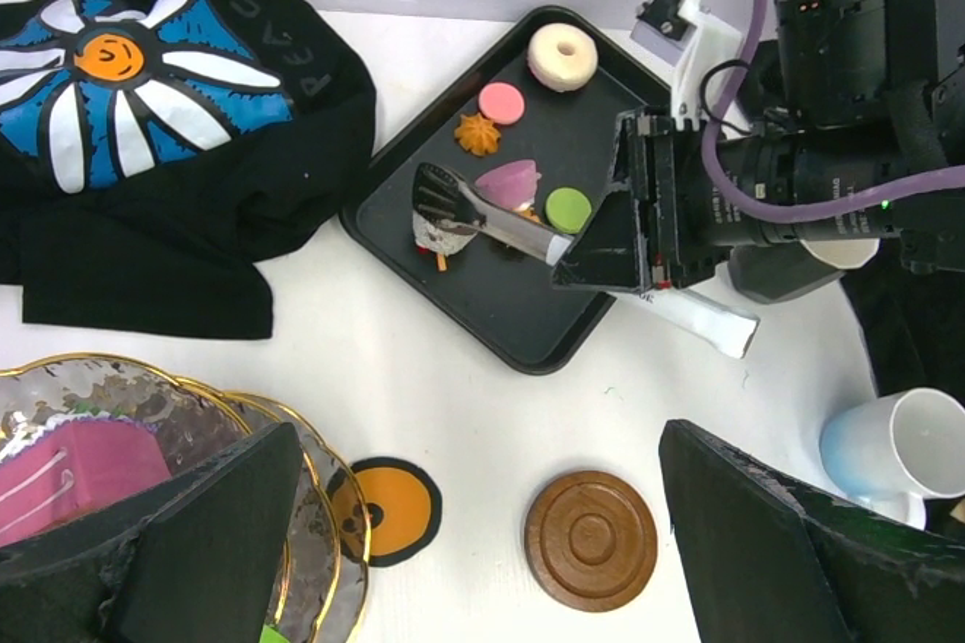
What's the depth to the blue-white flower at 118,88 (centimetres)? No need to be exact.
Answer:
Roughly 44 centimetres.
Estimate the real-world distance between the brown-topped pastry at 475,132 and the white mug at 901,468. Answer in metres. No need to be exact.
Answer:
~0.46 metres
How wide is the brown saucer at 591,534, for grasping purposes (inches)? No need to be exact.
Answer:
I'd estimate 4 inches.
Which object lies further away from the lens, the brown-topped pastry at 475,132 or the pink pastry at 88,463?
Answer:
The brown-topped pastry is more distant.
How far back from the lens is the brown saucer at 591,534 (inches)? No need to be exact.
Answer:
That's 20 inches.
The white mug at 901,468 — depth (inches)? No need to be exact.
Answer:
Estimated at 19 inches.
